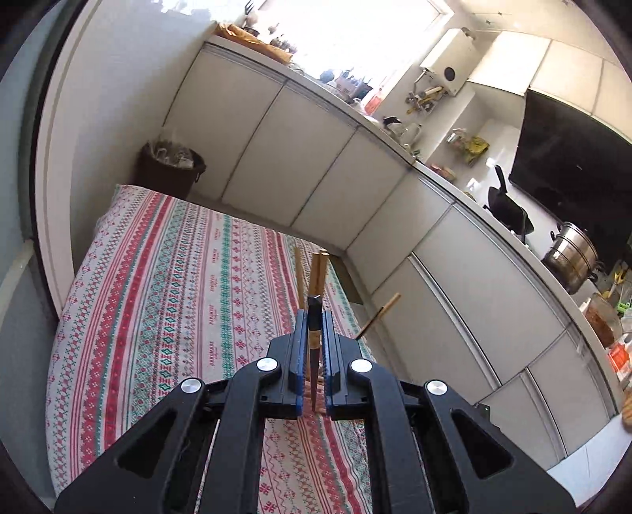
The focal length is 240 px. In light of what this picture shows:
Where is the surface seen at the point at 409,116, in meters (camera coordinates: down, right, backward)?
(-1.075, 0.704, -1.511)

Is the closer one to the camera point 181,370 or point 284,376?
point 284,376

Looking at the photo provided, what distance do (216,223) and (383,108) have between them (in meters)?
1.53

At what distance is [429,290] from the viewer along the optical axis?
95.6 centimetres

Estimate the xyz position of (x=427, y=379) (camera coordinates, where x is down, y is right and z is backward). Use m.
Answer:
(0.486, 0.453, -0.828)

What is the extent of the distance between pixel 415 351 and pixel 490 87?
1.63 m

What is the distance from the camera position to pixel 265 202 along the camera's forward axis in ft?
3.84

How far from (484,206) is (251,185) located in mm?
1170

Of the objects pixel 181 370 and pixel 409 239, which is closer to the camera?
pixel 181 370

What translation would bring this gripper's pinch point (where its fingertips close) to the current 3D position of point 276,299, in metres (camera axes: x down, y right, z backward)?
(0.048, -0.080, -0.358)

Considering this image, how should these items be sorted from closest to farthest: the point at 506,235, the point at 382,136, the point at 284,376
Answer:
1. the point at 284,376
2. the point at 506,235
3. the point at 382,136

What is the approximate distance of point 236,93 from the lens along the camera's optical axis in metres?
0.79

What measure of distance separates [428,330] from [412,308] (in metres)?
0.13

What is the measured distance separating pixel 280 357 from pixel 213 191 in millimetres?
1134

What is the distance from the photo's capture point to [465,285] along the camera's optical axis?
2.703ft

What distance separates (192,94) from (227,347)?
3.182ft

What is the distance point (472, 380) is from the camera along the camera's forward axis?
66.9cm

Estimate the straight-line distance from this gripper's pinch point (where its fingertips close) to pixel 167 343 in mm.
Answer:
271

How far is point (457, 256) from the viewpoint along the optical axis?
0.89 meters

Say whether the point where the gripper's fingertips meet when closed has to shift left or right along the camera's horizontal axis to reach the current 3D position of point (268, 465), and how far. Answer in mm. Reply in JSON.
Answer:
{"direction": "left", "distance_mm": 61}

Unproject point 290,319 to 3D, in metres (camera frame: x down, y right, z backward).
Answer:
(0.118, -0.050, -0.469)

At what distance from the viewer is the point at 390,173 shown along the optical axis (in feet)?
4.01

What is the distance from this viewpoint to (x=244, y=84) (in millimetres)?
770

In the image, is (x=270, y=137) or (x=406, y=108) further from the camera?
(x=406, y=108)

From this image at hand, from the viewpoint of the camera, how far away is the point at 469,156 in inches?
53.87

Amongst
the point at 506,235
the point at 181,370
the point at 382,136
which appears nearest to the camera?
the point at 181,370

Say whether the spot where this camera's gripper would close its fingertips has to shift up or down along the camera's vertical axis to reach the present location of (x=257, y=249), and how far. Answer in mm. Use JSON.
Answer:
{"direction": "up", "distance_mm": 58}
